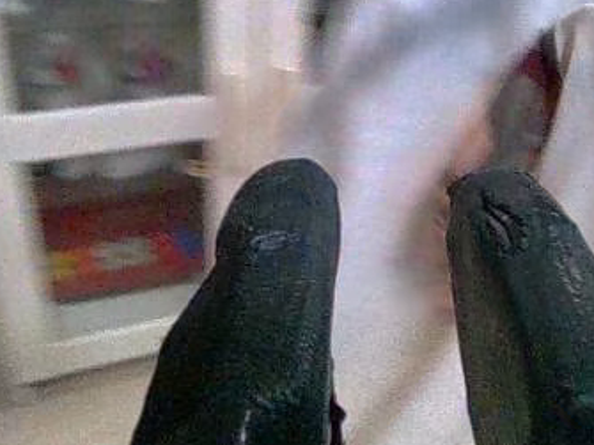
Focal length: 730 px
Along the viewing direction, how far away is the point at (x=575, y=155)? Reply in plain English.
Somewhere near 31.2 centimeters.
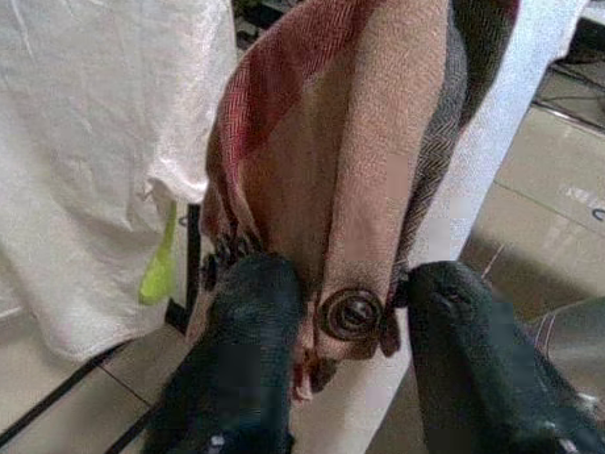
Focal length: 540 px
Along the viewing direction, how far away is the point at (x=100, y=379)? Reply in plain English.
Somewhere near 86.7 centimeters.
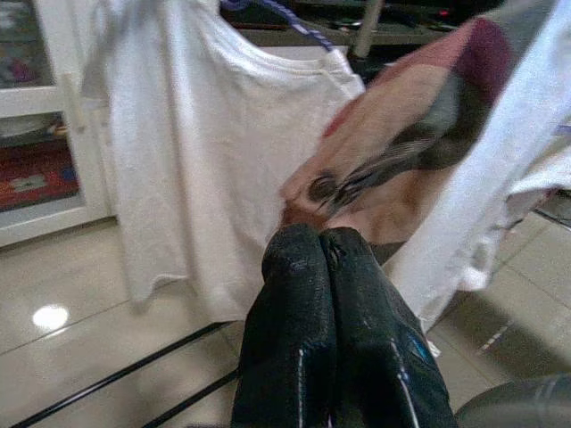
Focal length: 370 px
Along the viewing direction, how far away is the point at (x=78, y=131)? Reply in plain English.
Somewhere near 90.6 centimeters.
